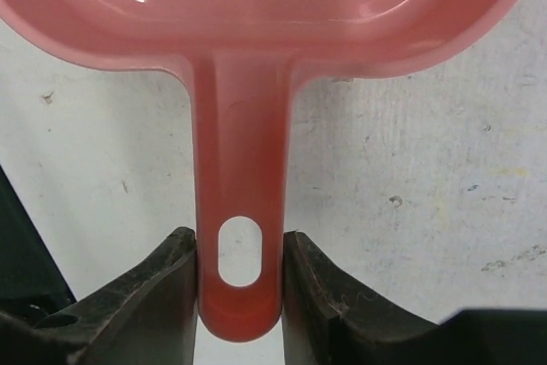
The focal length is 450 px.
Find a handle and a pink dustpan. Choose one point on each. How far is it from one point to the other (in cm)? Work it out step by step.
Handle: pixel (240, 87), depth: about 11.5 cm
Pink dustpan: pixel (253, 15), depth: about 13.6 cm
Offset in the image plane: about 2.7 cm
Depth offset = 13.6 - 11.5 = 2.1 cm
Total distance = sqrt(offset in the image plane^2 + depth offset^2) = sqrt(2.7^2 + 2.1^2) = 3.4 cm
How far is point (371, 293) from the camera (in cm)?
8.8
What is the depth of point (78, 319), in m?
0.072
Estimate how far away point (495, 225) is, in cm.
19.4
